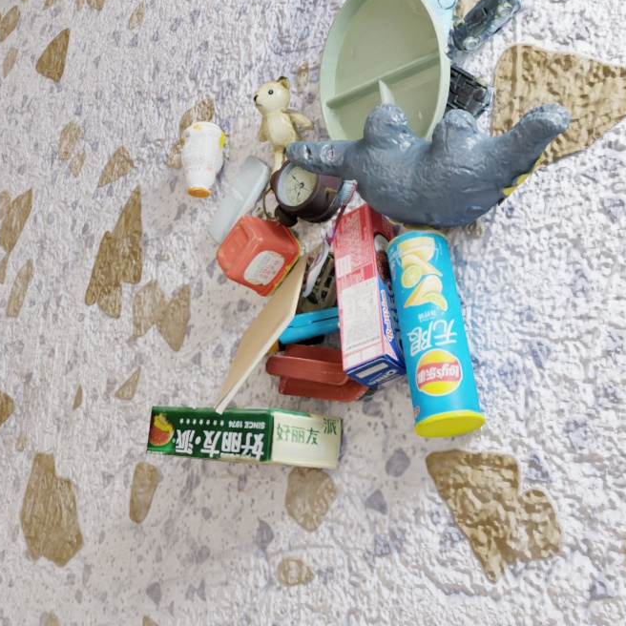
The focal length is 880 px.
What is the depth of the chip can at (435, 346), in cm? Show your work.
Edge pixels: (418, 230), (452, 436)
Real size across the view ≈ 22.0 cm
Apparent size = √((452 − 418)² + (436 − 230)²) = 209 px
Distance = focal length × real size / apparent size = 880 × 22.0 / 209 = 92.6 cm
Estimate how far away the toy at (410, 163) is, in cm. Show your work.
Edge pixels: (285, 155), (541, 155)
Real size across the view ≈ 27.4 cm
Apparent size = 541 − 285 = 256 px
Distance = focal length × real size / apparent size = 880 × 27.4 / 256 = 94.2 cm
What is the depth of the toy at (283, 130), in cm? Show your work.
Edge pixels: (255, 90), (285, 158)
Real size across the view ≈ 10.1 cm
Apparent size = √((285 − 255)² + (158 − 90)²) = 74 px
Distance = focal length × real size / apparent size = 880 × 10.1 / 74 = 120.1 cm
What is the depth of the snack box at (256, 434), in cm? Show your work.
Edge pixels: (149, 427), (340, 442)
Real size across the view ≈ 23.2 cm
Apparent size = √((340 − 149)² + (442 − 427)²) = 192 px
Distance = focal length × real size / apparent size = 880 × 23.2 / 192 = 106.3 cm
